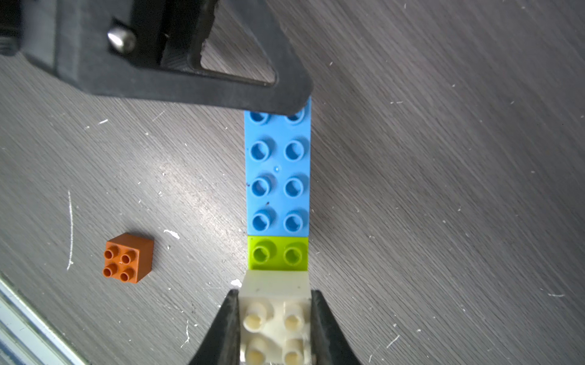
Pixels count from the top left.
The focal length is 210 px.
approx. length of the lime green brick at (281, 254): 3 cm
